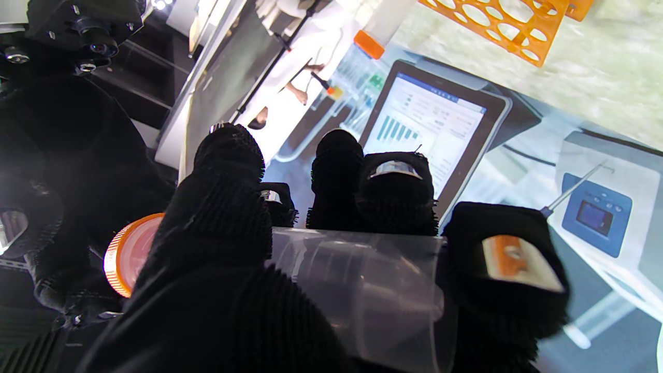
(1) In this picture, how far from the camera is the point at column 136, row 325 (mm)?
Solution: Roughly 52mm from the viewpoint.
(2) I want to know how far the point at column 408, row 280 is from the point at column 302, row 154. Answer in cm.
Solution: About 99.0cm apart.
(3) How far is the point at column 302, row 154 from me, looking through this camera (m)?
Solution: Around 1.048m.
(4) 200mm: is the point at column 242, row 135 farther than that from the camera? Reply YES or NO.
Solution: NO.
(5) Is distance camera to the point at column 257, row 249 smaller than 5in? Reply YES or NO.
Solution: YES.
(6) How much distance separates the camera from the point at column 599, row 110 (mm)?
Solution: 345mm.
